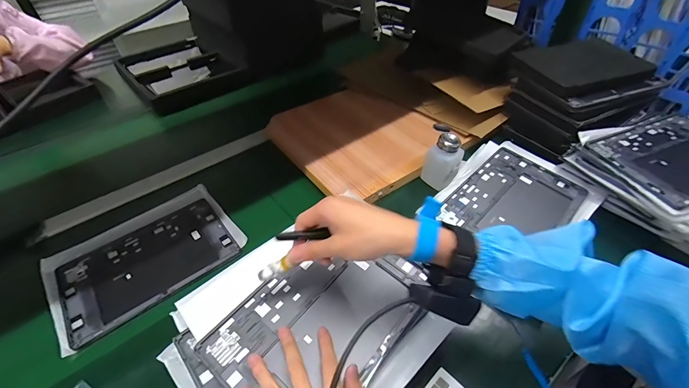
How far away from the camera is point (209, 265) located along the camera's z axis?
21.06 inches

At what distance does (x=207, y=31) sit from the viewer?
3.778 feet

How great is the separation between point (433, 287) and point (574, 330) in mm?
143

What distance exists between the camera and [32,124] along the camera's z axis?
0.86 meters

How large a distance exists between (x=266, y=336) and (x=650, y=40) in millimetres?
954

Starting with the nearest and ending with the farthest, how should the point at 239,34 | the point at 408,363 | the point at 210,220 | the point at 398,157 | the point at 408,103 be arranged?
1. the point at 408,363
2. the point at 210,220
3. the point at 398,157
4. the point at 408,103
5. the point at 239,34

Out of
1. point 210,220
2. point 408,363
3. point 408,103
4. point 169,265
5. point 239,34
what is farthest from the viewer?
point 239,34

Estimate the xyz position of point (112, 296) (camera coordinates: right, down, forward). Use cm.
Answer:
(-35.8, 15.8, 50.2)

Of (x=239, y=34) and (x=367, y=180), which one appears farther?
(x=239, y=34)

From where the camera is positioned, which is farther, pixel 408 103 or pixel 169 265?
pixel 408 103

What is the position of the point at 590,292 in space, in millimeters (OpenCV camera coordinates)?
(227, 91, 301)

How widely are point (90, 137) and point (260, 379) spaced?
95.3 cm

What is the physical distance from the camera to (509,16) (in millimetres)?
1331

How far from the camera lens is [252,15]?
904 mm

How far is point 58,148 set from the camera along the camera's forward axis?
894 mm

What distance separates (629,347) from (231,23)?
104.7 cm

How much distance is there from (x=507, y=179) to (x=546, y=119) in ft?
0.57

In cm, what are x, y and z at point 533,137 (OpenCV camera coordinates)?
(40.7, -12.2, 69.8)

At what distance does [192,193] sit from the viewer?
66.0cm

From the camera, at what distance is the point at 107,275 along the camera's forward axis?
0.53 metres

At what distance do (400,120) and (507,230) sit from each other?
0.49 metres

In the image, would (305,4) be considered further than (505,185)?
Yes

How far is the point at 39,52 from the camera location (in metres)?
0.91
